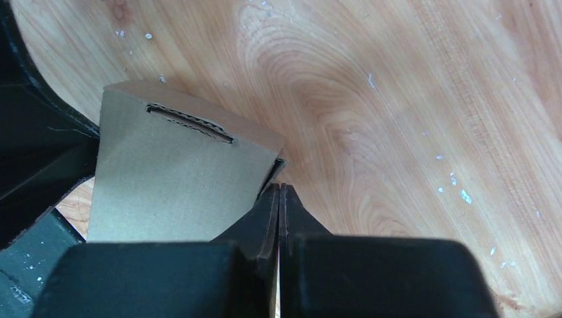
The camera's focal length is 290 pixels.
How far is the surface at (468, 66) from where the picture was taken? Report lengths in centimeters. The surface at (468, 66) sits about 13.0 centimeters away.
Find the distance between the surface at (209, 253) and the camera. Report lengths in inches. It's 1.3 inches away.
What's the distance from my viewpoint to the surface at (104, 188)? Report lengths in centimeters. The surface at (104, 188) sits about 13.5 centimeters away.
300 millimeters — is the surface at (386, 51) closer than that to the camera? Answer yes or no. yes
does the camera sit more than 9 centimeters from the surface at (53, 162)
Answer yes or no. yes
